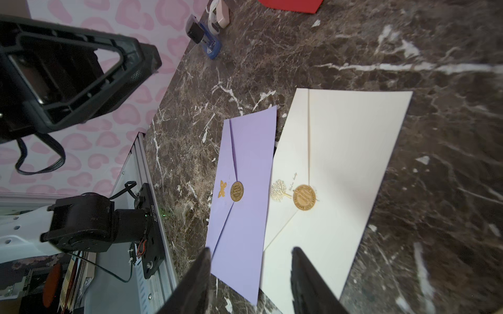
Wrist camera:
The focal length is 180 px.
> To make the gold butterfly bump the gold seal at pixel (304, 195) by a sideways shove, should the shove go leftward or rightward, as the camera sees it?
rightward
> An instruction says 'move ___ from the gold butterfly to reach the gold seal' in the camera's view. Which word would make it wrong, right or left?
left
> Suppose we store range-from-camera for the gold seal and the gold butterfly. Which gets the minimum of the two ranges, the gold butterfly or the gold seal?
the gold seal
